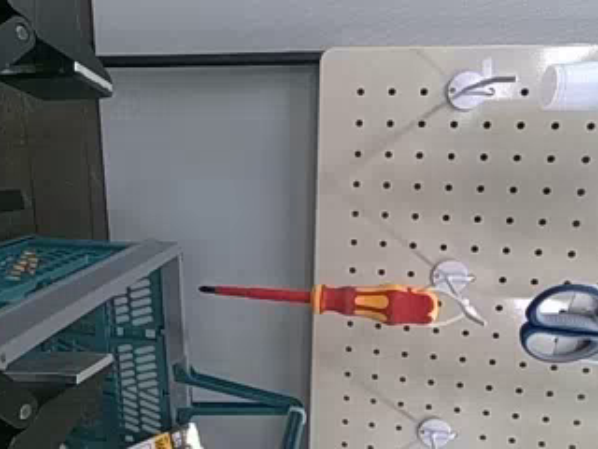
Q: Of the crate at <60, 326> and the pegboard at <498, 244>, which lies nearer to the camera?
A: Of the two, the crate at <60, 326> and the pegboard at <498, 244>, the one nearest the camera is the crate.
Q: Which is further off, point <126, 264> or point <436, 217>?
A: In this photo, of point <126, 264> and point <436, 217>, the more distant one is point <436, 217>.
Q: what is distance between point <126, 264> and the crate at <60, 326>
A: The 3D distance between point <126, 264> and the crate at <60, 326> comes to 81 mm.
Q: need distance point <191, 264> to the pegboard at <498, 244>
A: The direct distance between point <191, 264> and the pegboard at <498, 244> works out to 331 mm.
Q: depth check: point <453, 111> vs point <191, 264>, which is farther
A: Comparing point <453, 111> with point <191, 264>, the object at greater depth is point <191, 264>.
